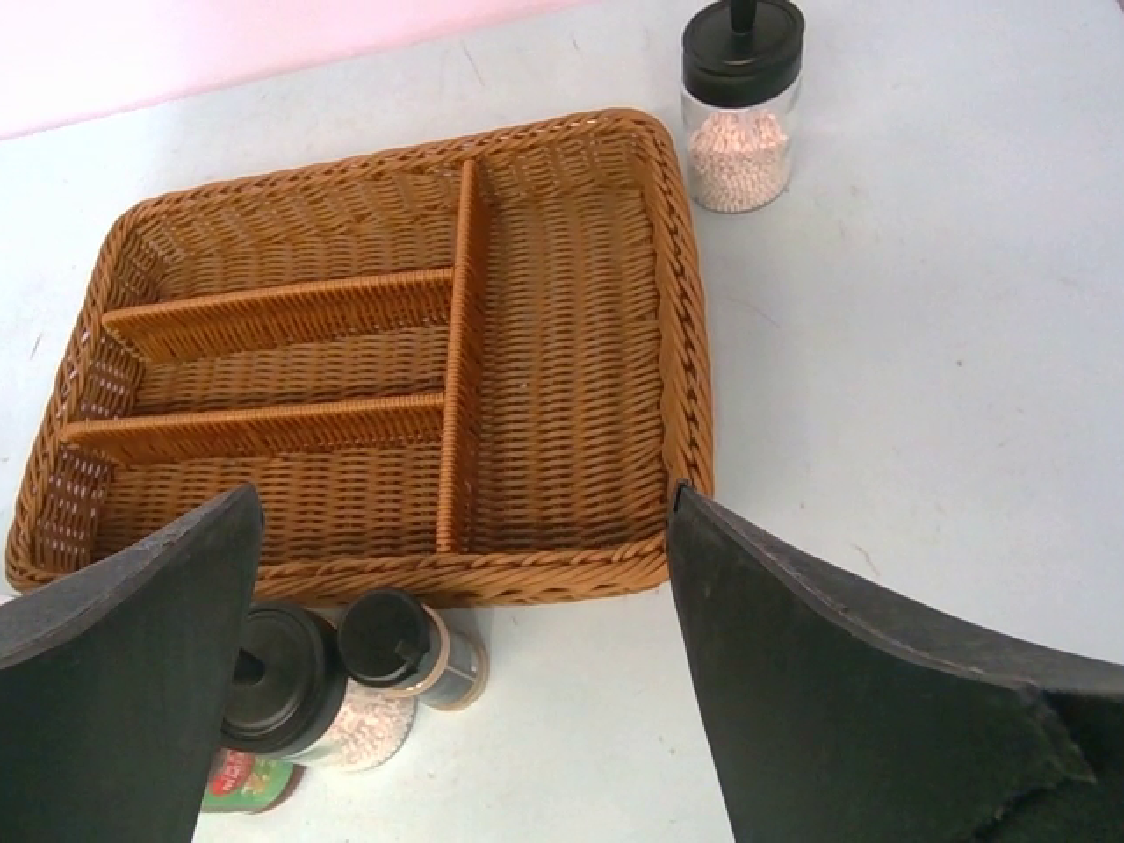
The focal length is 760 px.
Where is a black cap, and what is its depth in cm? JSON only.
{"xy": [743, 53], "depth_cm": 39.5}
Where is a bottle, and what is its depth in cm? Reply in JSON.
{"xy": [408, 657], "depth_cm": 30.2}
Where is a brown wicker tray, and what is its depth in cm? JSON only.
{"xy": [392, 329], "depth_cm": 49.8}
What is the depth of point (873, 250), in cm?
44.1
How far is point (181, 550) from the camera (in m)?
0.108
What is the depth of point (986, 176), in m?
0.442
